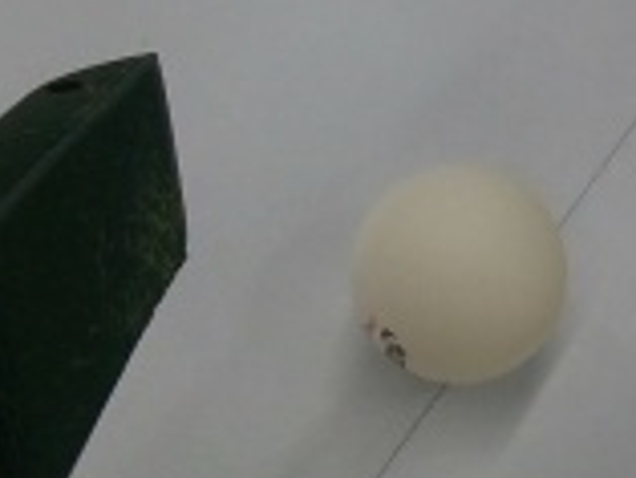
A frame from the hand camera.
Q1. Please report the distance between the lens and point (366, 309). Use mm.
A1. approx. 156 millimeters

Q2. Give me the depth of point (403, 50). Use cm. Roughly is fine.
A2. approx. 21 centimeters

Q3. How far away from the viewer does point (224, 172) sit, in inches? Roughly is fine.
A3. approx. 8 inches

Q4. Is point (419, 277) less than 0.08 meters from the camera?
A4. no

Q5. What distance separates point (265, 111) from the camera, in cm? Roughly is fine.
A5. approx. 20 centimeters

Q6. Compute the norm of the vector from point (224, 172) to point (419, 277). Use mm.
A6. approx. 63 millimeters

